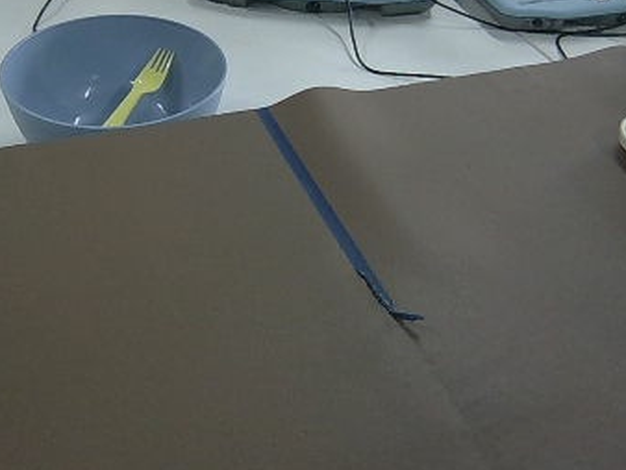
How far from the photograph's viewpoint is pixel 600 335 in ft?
1.72

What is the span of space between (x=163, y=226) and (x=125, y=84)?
0.27 meters

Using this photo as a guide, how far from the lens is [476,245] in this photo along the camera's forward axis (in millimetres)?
574

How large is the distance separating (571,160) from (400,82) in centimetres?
30.3

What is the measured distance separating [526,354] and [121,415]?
0.23 metres

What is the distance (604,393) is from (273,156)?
27.0cm

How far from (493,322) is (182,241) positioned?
7.71 inches

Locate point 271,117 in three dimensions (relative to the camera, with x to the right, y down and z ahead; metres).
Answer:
(-0.032, -0.091, 0.663)

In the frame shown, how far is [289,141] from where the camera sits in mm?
642

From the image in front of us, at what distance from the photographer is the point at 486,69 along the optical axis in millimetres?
954

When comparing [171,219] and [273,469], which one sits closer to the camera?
[273,469]

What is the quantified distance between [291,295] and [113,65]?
0.37 m

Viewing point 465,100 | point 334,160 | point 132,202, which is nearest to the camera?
point 132,202

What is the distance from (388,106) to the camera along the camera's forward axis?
0.69 metres

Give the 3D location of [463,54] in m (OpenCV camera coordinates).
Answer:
(0.169, -0.203, 0.975)

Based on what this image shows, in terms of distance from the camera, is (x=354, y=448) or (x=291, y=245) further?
(x=291, y=245)

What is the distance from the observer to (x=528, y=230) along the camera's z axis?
0.59 meters

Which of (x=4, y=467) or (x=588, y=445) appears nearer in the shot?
(x=4, y=467)

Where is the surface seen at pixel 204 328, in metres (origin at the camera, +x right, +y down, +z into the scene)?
(-0.062, 0.054, 0.499)

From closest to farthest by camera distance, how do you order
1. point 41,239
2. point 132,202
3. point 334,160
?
point 41,239 < point 132,202 < point 334,160

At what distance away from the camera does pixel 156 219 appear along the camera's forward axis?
566 mm

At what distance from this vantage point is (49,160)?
1.980 ft

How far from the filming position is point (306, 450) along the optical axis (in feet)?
1.46
